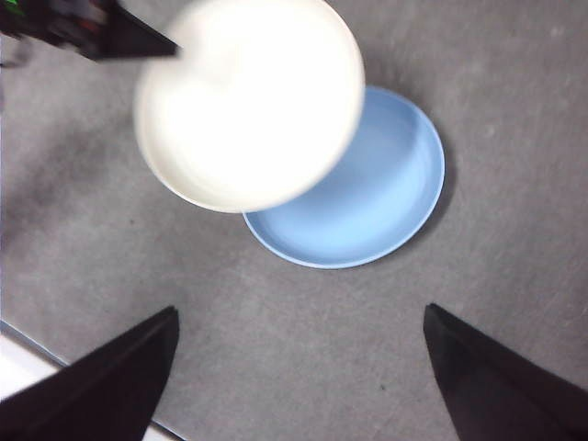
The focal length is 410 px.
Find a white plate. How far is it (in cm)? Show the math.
Position in the image: (248, 101)
Opposite edges: (133, 106), (361, 106)
Span in the image = 361 - 133 = 228 px
Actual span ≈ 20.4 cm
Distance = focal length × actual span / span in the image = 410 × 20.4 / 228 = 36.7 cm
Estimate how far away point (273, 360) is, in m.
0.362
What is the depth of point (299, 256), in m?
0.380
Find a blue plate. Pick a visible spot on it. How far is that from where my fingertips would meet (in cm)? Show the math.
Where the fingertips would meet: pixel (304, 318), depth ≈ 12.3 cm
Blue plate: pixel (367, 194), depth ≈ 40.4 cm
Ahead = object depth - fingertip depth = 40.4 - 12.3 = 28.1 cm
Right of the fingertips ≈ 6.4 cm
Down from the fingertips ≈ -5.4 cm
Straight-line distance = √(ahead² + right² + down²) = √(28.1² + 6.4² + (-5.4)²) = 29.3 cm
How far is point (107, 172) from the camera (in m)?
0.503
